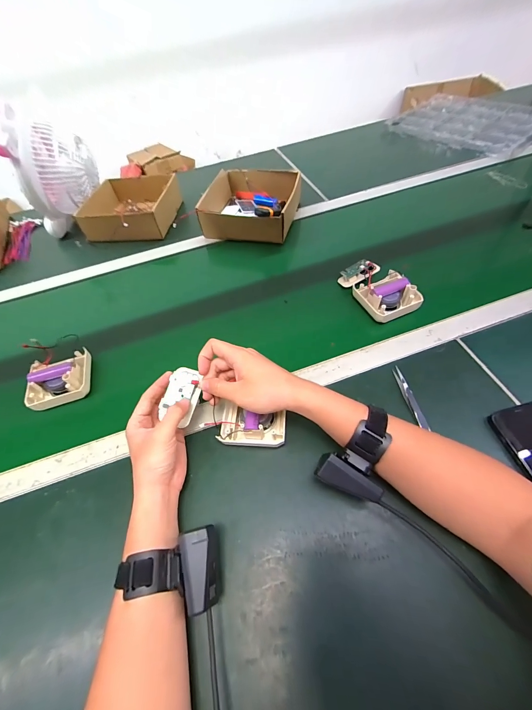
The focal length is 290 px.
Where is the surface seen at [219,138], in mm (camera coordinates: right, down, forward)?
(-348, -1618, 2184)

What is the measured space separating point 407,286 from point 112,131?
238.2cm

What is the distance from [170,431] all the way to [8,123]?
2.382 ft

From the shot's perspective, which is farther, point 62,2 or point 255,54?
point 255,54

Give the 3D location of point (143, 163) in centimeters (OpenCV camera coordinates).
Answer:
(-64.3, -99.9, 152.7)

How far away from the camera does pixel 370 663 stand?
0.279m

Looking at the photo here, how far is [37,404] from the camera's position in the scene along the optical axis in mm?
451

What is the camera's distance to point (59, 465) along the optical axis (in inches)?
16.16

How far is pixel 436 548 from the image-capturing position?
0.305 m

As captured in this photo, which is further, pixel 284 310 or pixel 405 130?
pixel 405 130

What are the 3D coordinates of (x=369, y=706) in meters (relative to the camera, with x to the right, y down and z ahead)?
(0.094, 0.318, 0.264)

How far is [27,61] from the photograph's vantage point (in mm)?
1549

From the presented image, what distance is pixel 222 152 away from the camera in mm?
2216

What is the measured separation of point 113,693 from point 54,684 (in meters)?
0.110

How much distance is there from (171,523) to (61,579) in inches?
5.68

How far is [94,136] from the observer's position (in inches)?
75.71

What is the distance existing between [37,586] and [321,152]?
126.7 centimetres

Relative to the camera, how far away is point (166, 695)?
24.2cm

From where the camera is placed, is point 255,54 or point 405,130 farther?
point 255,54

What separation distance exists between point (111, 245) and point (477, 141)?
108.4 cm

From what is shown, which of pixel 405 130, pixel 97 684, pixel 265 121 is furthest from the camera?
pixel 265 121

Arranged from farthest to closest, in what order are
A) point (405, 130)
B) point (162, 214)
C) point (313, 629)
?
point (405, 130)
point (162, 214)
point (313, 629)

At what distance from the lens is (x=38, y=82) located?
5.328ft
